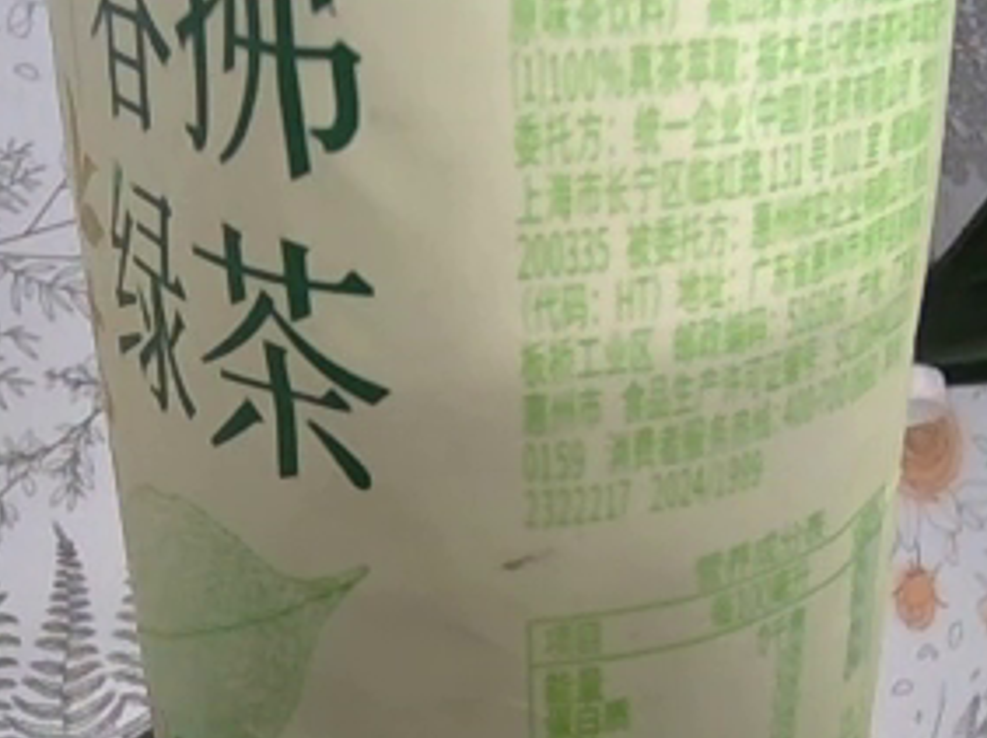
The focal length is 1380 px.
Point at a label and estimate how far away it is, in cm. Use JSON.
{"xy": [502, 64], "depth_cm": 6.1}
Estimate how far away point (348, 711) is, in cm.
8.0
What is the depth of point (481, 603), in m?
0.074
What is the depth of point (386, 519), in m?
0.072
